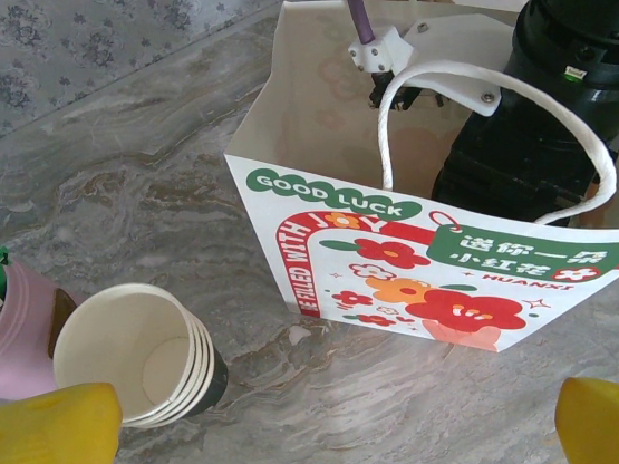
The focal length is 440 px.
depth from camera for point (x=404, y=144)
Maybe 0.352 metres.
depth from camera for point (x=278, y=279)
Maybe 0.349 metres.
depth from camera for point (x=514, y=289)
Maybe 0.258 metres.
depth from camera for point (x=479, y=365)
Maybe 0.409 metres.
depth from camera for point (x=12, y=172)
Maybe 0.545 metres.
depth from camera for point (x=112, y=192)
Maybe 0.522 metres.
